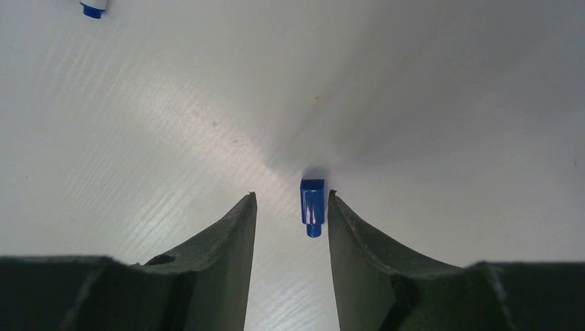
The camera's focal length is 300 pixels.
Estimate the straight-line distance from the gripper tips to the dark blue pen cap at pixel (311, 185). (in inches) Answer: 0.7 inches
